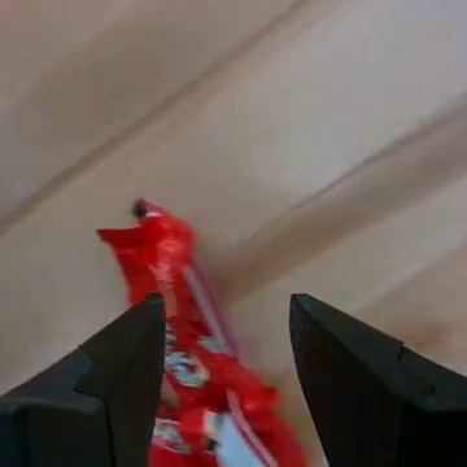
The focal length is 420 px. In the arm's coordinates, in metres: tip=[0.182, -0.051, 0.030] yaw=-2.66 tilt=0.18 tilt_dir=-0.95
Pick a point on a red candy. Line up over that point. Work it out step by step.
Red candy: at (186, 344)
Where the gripper would land: (222, 271)
Error right in the picture ≈ -0.012 m
Error up in the picture ≈ -0.019 m
Picture right, in the arm's axes = (cos(yaw), sin(yaw)) = (cos(-2.66), sin(-2.66)) = (-0.886, -0.463)
Picture up, in the arm's axes = (-sin(yaw), cos(yaw)) = (0.463, -0.886)
Move = error right × picture right + error up × picture up = -0.012 × (-0.886, -0.463) + (-0.019) × (0.463, -0.886) = (0.002, 0.022) m
Goal = tip + move = (0.182, -0.051) + (0.002, 0.022) = (0.184, -0.029) m
Length of the move = √(0.002² + 0.022²) = 0.022 m
Lined up before moving (within 0.02 m)? 0.022 ≥ 0.02, so no
